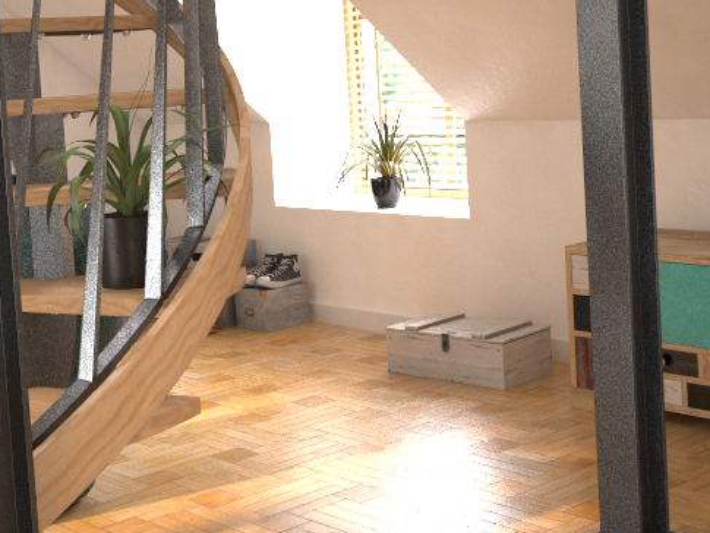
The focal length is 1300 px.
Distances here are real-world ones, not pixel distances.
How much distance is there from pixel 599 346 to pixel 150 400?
1.38 metres

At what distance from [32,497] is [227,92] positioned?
156 centimetres

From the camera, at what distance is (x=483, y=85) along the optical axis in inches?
225

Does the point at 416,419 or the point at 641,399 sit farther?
the point at 416,419

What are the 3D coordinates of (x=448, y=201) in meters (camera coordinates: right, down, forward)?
(0.50, -0.35, 6.97)

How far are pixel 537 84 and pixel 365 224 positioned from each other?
1.53 m

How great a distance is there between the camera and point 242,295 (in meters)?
6.97

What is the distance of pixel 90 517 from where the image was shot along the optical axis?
4171 millimetres

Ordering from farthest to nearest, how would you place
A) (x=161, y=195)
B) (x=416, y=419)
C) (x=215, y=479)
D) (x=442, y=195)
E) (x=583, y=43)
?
(x=442, y=195) > (x=416, y=419) > (x=215, y=479) > (x=583, y=43) > (x=161, y=195)

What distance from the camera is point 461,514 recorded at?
13.2ft

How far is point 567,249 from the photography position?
5032mm

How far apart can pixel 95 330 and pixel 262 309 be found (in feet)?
13.7

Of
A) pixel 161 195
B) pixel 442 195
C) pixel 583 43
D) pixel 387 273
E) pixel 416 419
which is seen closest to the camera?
pixel 161 195

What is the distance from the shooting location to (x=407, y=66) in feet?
23.8

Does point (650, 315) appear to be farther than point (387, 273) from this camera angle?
No

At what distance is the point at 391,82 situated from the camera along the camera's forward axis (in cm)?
738

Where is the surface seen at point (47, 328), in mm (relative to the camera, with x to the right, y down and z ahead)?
(-755, 152, 3187)

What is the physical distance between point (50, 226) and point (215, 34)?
0.64m

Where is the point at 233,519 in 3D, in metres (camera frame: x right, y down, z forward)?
(-0.38, 0.78, 4.09)

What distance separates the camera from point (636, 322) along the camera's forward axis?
3607 millimetres

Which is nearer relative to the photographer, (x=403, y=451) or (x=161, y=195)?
(x=161, y=195)

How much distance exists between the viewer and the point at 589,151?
3.50 m

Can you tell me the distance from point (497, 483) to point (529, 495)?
0.16m
